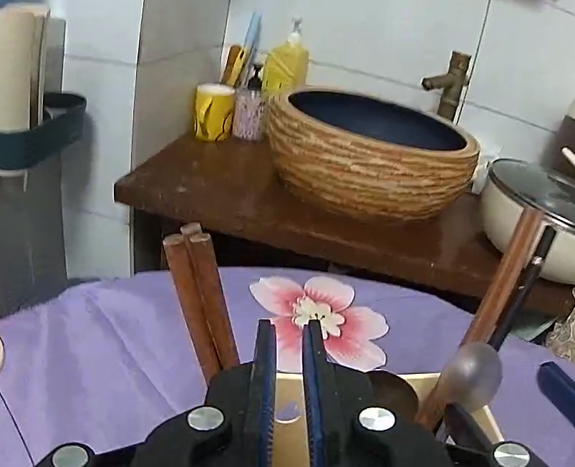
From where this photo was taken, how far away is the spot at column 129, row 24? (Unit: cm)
61.7 cm

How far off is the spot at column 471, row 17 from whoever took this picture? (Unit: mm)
848 mm

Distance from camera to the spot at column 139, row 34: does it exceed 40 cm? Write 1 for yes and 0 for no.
1

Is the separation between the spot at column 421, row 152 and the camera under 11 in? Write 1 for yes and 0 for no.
0

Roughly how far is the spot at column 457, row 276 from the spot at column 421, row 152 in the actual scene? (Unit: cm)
19.2 cm

